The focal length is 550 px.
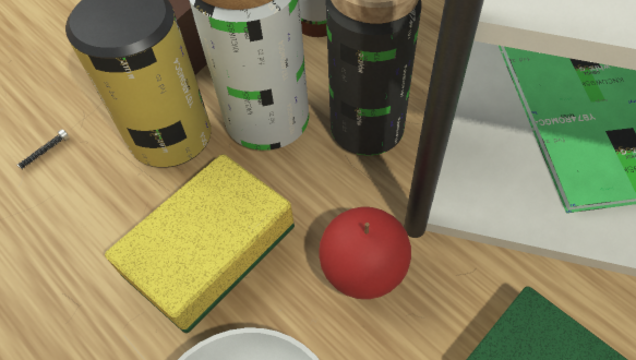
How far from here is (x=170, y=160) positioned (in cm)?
43.3

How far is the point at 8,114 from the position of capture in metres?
0.481

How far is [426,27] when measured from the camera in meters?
0.523

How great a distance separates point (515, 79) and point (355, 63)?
0.586 ft

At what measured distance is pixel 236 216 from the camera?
37.9 centimetres

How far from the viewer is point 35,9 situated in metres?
0.554

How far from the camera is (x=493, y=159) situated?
422mm

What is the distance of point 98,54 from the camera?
34.5 centimetres

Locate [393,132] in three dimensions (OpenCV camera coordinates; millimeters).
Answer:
(58, -36, 421)

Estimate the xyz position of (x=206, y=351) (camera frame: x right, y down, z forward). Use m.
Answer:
(-0.068, 0.105, 0.340)

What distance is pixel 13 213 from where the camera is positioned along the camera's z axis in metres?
0.427

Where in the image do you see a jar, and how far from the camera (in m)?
(371, 47), 0.343 m
